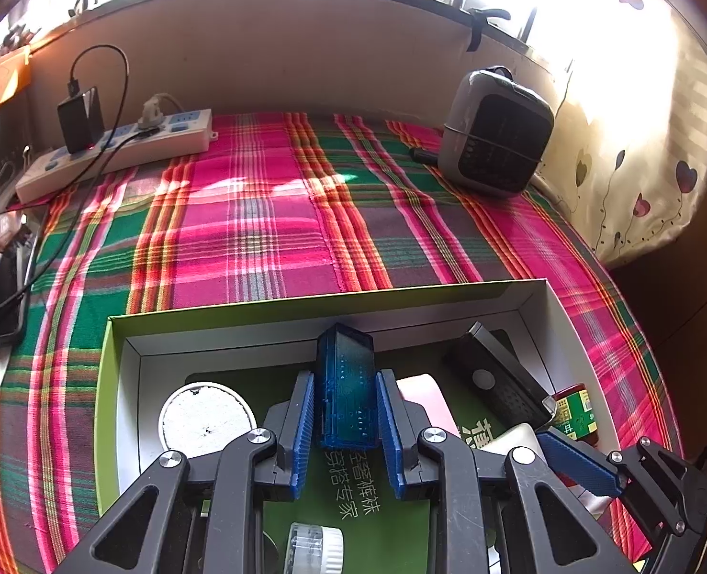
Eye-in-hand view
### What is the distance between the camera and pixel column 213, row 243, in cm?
17.1 cm

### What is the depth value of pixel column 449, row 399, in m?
0.139 m

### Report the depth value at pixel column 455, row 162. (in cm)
27.1 cm

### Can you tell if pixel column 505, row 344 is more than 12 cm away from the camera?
yes

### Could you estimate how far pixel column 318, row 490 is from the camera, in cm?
10.1 cm

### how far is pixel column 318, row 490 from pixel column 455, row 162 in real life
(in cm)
29.7 cm

